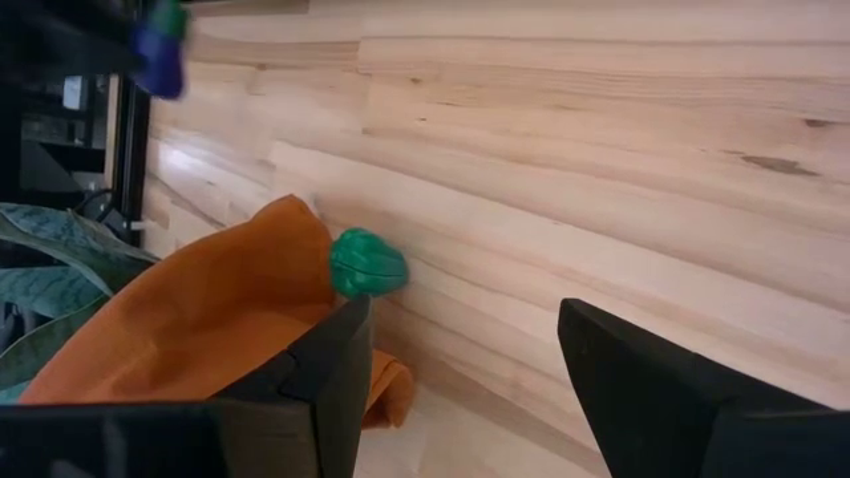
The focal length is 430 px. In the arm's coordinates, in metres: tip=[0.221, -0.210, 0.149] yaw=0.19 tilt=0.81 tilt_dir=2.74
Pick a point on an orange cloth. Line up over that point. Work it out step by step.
Orange cloth: at (201, 316)
Where the gripper would land: (637, 291)
Error right in the picture ≈ -0.205 m
Error up in the picture ≈ -0.017 m
Picture right, in the arm's axes = (cos(yaw), sin(yaw)) = (cos(0.19), sin(0.19)) = (0.982, 0.189)
Picture up, in the arm's axes = (-sin(yaw), cos(yaw)) = (-0.189, 0.982)
Move = error right × picture right + error up × picture up = -0.205 × (0.982, 0.189) + (-0.017) × (-0.189, 0.982) = (-0.198, -0.055) m
New position = tip + move = (0.221, -0.210) + (-0.198, -0.055) = (0.023, -0.265) m
Distance to move = √((-0.198)² + (-0.055)²) = 0.205 m
Lined up before the move (within 0.02 m)? 0.205 ≥ 0.02, so no
